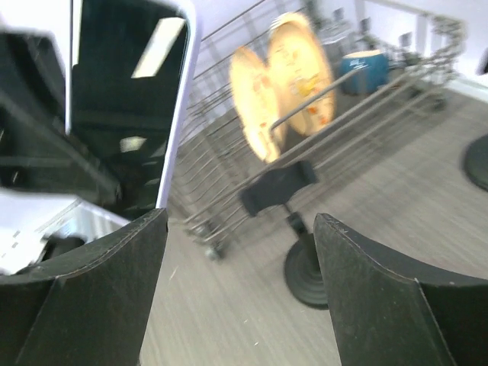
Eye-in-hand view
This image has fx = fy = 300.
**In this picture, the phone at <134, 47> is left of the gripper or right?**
Left.

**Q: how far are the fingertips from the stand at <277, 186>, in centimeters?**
14.7 centimeters.

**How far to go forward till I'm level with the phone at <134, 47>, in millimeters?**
74 millimeters.

